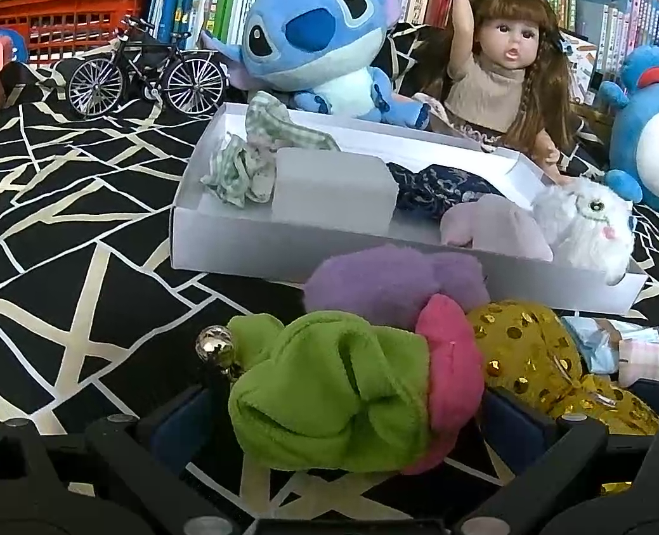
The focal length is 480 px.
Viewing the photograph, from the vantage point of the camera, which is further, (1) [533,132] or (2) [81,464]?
(1) [533,132]

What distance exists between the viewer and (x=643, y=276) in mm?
272

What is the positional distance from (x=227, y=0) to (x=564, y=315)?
48.7cm

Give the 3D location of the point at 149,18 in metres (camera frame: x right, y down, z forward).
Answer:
(-0.209, -0.286, 0.462)

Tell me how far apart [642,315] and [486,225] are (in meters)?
0.150

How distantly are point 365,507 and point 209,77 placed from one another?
467 millimetres

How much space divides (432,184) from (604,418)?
209 millimetres

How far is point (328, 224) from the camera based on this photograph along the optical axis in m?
0.244

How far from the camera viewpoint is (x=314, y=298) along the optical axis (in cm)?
18.2

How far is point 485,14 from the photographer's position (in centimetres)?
44.4

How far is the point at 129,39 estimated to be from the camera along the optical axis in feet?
1.448

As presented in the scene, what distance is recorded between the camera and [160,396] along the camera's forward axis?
0.561ft

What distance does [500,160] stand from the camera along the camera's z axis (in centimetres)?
45.9

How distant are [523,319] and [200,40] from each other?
18.59 inches

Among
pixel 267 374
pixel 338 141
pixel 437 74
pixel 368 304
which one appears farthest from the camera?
pixel 437 74

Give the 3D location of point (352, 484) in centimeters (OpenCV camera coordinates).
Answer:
(0.8, 7.7, 15.5)

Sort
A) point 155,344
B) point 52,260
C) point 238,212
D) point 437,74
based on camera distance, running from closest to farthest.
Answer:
point 155,344 → point 52,260 → point 238,212 → point 437,74

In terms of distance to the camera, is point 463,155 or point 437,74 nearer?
point 463,155

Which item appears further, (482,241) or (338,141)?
(338,141)

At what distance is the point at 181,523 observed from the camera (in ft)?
0.191

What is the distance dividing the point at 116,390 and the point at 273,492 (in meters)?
0.073

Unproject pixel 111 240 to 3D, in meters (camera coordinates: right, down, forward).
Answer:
(-0.125, -0.016, 0.251)

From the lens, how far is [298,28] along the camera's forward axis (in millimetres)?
399
